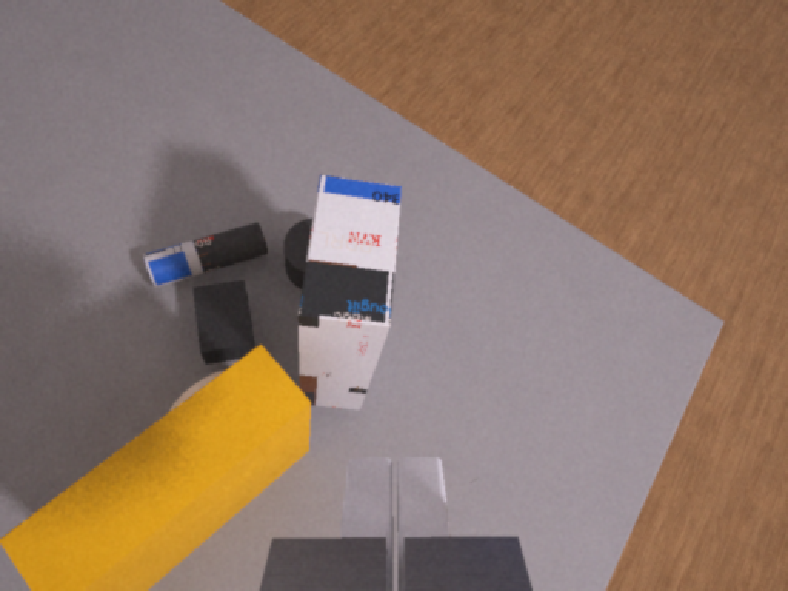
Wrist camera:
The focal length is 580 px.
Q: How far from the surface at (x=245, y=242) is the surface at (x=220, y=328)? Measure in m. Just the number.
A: 0.058
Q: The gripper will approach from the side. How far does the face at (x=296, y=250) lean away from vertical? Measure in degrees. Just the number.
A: 90
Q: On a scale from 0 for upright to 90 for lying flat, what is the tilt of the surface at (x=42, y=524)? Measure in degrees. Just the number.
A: 90
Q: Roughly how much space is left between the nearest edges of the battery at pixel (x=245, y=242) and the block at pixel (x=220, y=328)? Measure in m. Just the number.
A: 0.014
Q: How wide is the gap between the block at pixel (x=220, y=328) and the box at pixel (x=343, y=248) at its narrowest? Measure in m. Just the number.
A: 0.029
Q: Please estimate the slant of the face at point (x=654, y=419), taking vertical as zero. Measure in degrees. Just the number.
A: 90
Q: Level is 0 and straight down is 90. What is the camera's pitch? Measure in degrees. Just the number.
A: 64
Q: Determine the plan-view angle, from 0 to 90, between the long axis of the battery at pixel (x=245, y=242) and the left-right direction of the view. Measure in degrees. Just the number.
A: 24
